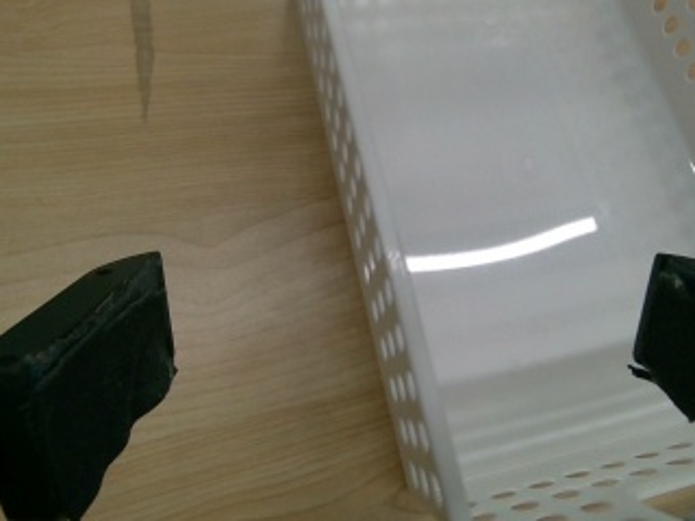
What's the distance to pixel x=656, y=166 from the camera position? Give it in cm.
24.3cm

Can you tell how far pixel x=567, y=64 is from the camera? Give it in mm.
257mm

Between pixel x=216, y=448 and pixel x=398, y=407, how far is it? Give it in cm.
7.2cm

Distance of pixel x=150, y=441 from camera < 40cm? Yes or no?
Yes

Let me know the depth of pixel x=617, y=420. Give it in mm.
199mm

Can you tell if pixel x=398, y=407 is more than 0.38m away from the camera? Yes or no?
No

